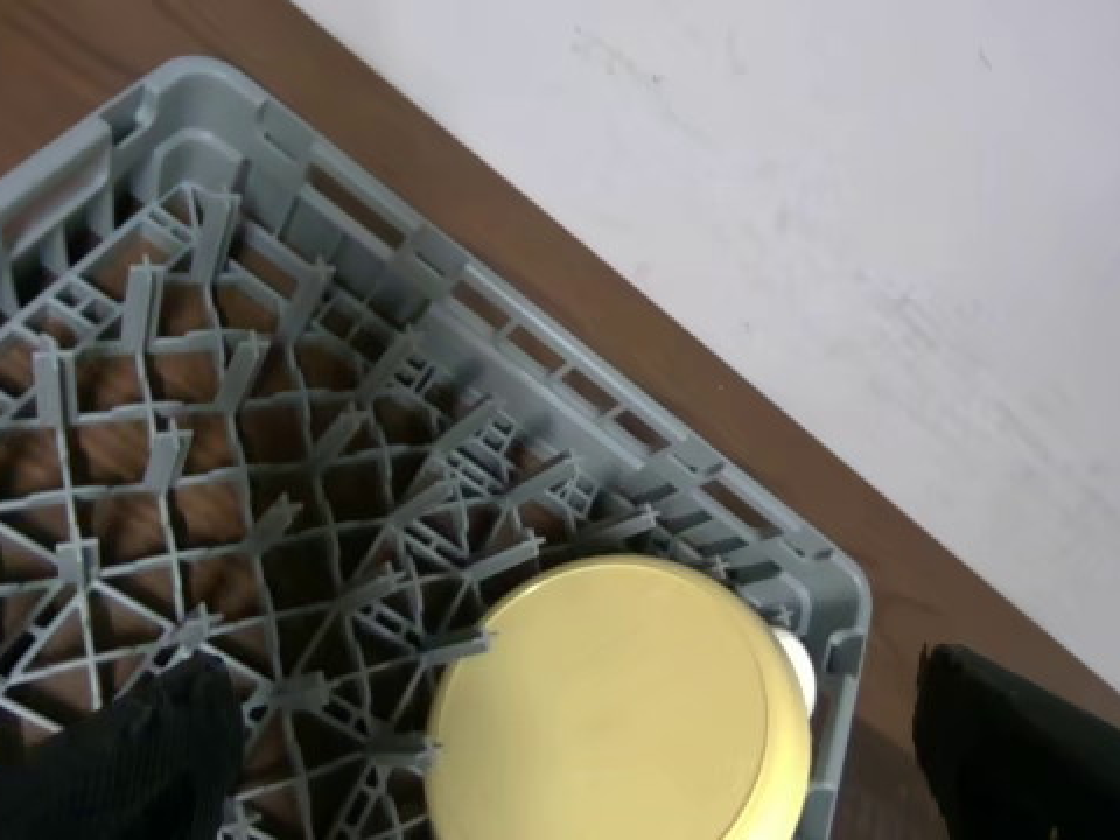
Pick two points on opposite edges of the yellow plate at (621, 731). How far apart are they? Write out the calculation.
Actual span ~ 17.0 cm
Opposite edges: (437, 697), (801, 697)
Apparent span = 801 - 437 = 364 px
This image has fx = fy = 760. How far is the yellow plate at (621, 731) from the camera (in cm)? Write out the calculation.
Depth = focal length * actual span / apparent span = 760 * 17.0 / 364 = 35.5 cm
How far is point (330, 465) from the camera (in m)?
0.417
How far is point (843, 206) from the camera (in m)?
0.489
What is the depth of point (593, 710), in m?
0.344
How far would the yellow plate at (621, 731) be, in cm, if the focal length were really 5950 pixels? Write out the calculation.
Depth = focal length * actual span / apparent span = 5950 * 17.0 / 364 = 277.9 cm
